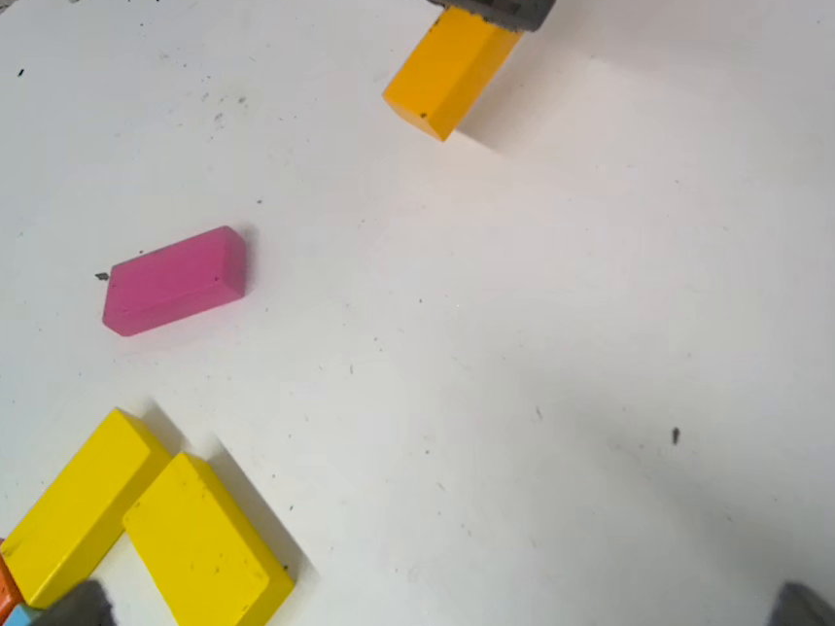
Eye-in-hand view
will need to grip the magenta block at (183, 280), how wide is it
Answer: Around 3.1 centimeters
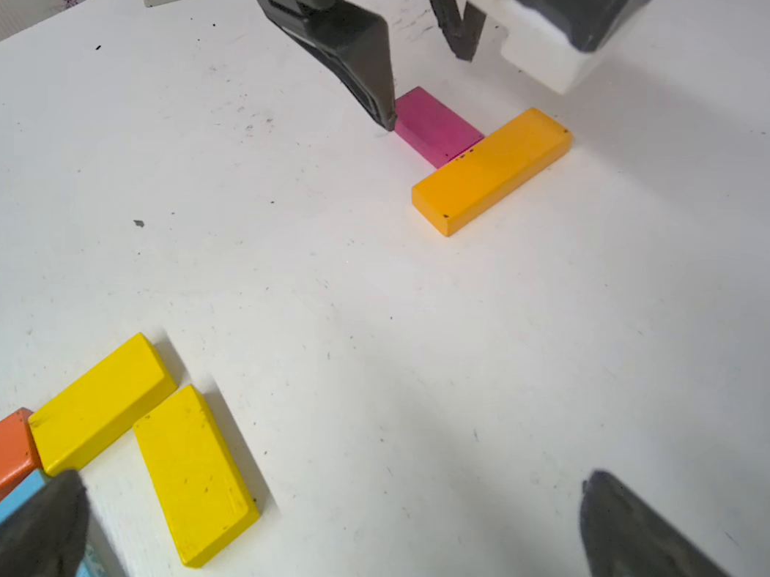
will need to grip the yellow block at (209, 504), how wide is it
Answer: Around 3.3 centimeters
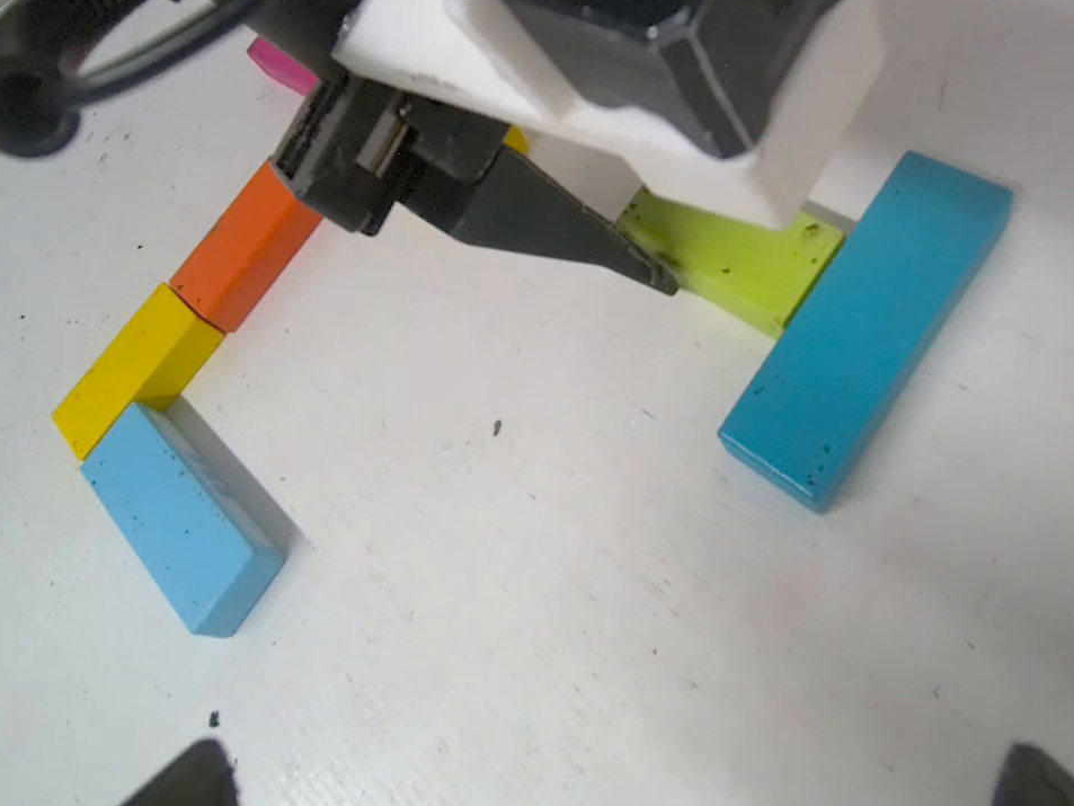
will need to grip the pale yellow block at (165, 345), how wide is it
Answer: Around 3.1 centimeters
